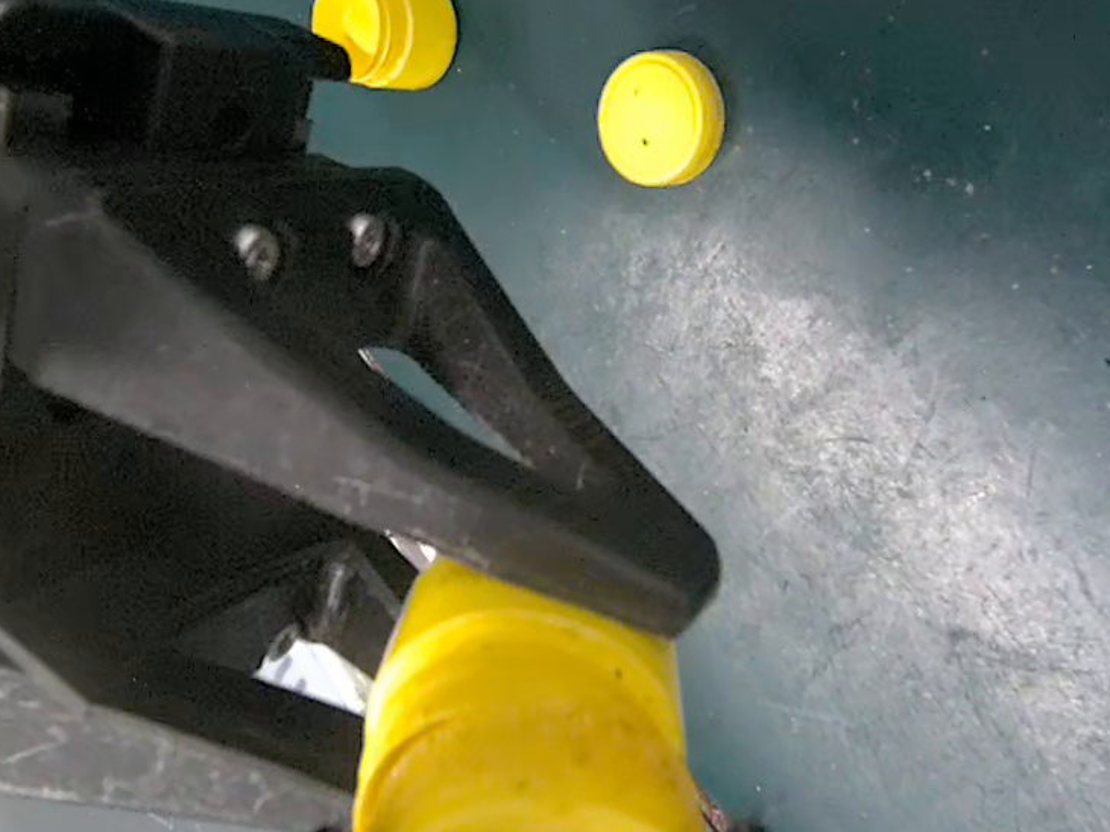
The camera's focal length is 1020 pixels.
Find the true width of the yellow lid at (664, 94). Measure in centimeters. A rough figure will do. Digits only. 3
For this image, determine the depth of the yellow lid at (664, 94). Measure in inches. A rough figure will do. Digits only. 11
